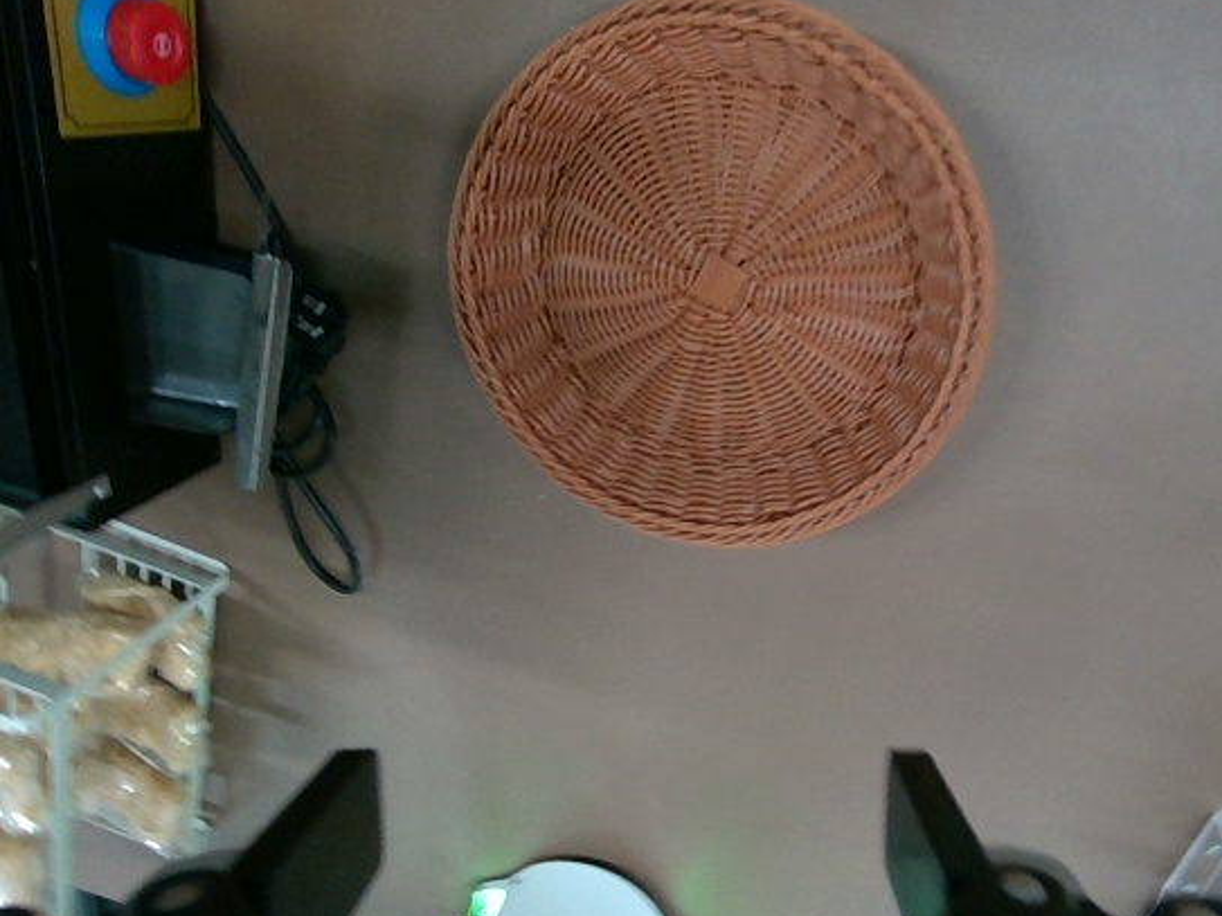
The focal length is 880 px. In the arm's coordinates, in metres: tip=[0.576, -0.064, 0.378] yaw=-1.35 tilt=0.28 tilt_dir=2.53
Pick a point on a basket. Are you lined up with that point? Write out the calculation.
Basket: pixel (723, 255)
Going straight down, the gripper lands at: (831, 328)
Offset right in the image ≈ -0.062 m
Offset up in the image ≈ 0.040 m
Image right, in the arm's axes = (cos(yaw), sin(yaw)) = (cos(-1.35), sin(-1.35)) = (0.219, -0.976)
Image up, in the arm's axes = (-sin(yaw), cos(yaw)) = (0.976, 0.219)
Move = offset right · image right + offset up · image up = -0.062 · (0.219, -0.976) + 0.040 · (0.976, 0.219) = (0.025, 0.069) m
Goal = tip + move = (0.576, -0.064) + (0.025, 0.069) = (0.601, 0.005) m
Distance to move = √(0.025² + 0.069²) = 0.073 m
Lined up (within 0.02 m)? 0.073 ≥ 0.02, so no
